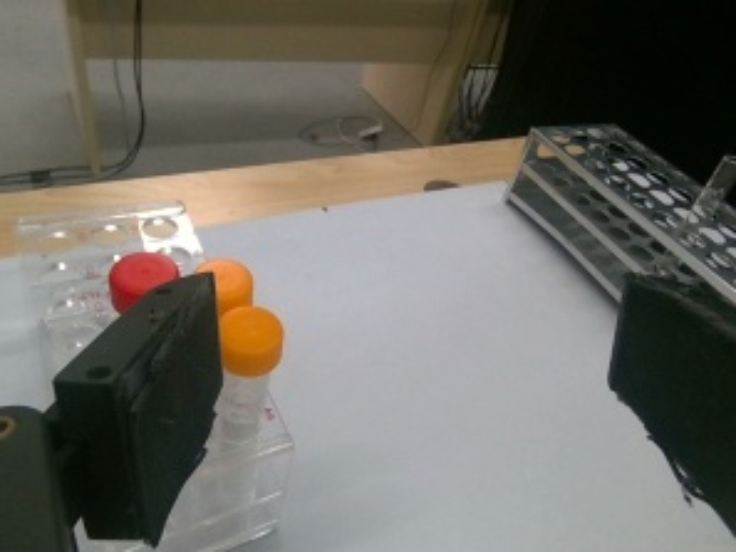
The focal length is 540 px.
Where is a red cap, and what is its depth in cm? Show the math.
Pixel: (140, 271)
Endpoints: (113, 292), (164, 257)
Span in pixels = √((164 − 113)² + (292 − 257)²) = 62 px
Real span ≈ 1.8 cm
Depth = focal length × real span ÷ span in pixels = 540 × 1.8 ÷ 62 = 15.7 cm
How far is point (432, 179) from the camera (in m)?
0.540
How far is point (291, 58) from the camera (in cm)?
151.7
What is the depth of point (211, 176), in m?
0.468
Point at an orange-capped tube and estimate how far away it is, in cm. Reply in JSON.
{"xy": [231, 273], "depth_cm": 18.0}
